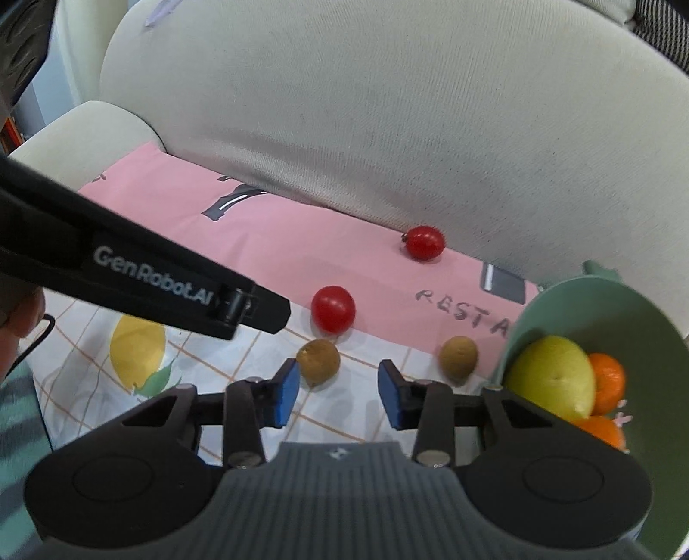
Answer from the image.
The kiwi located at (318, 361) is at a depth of 18.2 cm.
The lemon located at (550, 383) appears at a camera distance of 13.7 cm.
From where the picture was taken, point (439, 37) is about 18.7 cm away.
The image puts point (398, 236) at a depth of 27.9 cm.
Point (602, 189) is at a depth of 19.0 cm.
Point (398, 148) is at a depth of 24.6 cm.
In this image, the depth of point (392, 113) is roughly 23.3 cm.
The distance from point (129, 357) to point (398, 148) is 25.7 cm.
